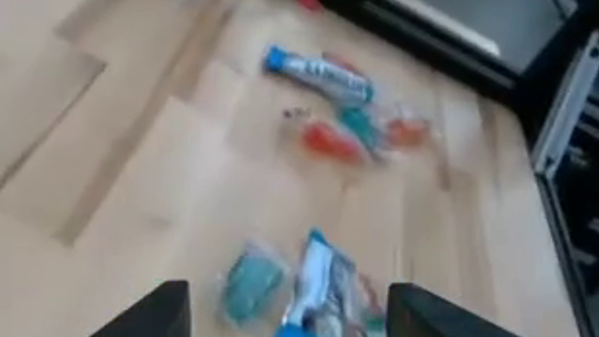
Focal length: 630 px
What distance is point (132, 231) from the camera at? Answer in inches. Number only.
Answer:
12.0
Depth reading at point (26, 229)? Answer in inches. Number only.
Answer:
10.8
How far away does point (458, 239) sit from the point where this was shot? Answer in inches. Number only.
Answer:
17.7
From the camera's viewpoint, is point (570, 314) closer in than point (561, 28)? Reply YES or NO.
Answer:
YES
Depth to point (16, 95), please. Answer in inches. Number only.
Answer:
13.1
